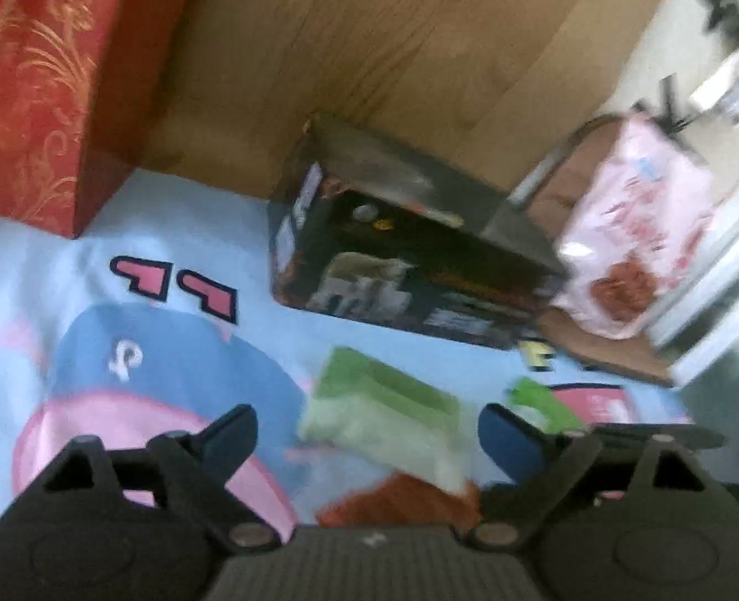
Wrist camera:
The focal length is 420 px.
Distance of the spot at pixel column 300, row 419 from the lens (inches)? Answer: Somewhere near 7.5in.
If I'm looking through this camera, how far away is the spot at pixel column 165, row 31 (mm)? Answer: Around 190mm.
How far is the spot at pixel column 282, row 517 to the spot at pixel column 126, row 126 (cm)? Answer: approx 23.7cm
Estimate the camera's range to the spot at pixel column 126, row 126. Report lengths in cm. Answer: Maybe 21.0cm.
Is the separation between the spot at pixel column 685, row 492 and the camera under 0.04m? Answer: No
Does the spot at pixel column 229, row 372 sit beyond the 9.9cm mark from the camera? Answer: Yes
